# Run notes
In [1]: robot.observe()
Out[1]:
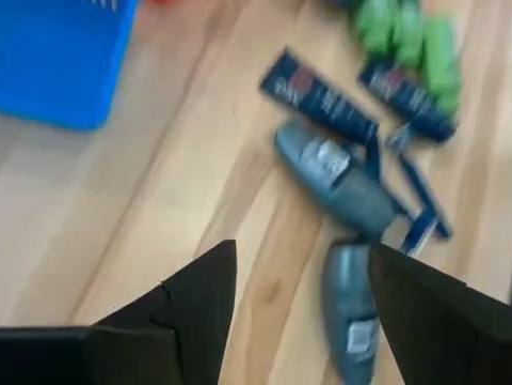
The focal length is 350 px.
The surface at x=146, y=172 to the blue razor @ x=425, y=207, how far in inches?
9.7
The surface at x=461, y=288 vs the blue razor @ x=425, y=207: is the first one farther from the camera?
No.
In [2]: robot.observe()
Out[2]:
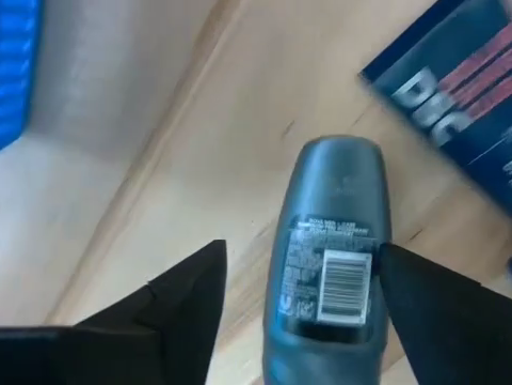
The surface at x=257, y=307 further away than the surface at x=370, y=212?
Yes.
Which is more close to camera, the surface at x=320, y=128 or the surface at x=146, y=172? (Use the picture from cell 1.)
surface at x=146, y=172
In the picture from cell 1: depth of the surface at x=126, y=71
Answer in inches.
9.9
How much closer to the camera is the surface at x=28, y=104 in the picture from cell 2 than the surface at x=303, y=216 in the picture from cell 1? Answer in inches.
5.7
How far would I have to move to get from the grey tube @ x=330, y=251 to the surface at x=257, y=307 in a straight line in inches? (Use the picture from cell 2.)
2.3
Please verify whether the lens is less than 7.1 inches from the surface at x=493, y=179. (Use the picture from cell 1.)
No.
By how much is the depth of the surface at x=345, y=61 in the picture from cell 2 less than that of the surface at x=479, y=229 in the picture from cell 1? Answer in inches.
8.8
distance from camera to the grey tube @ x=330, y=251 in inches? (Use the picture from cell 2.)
4.3
